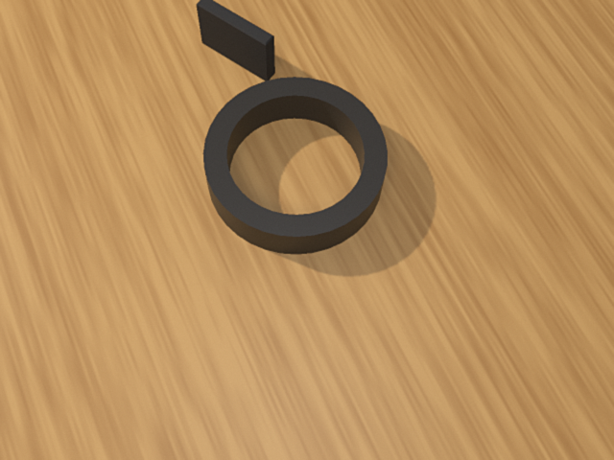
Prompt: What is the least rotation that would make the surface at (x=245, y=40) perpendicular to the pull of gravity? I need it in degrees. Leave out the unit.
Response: 90

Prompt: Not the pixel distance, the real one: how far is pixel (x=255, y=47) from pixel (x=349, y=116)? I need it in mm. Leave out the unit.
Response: 70

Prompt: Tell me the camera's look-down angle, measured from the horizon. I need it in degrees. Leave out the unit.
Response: 65

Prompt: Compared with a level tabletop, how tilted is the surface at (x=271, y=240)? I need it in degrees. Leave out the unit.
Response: 90

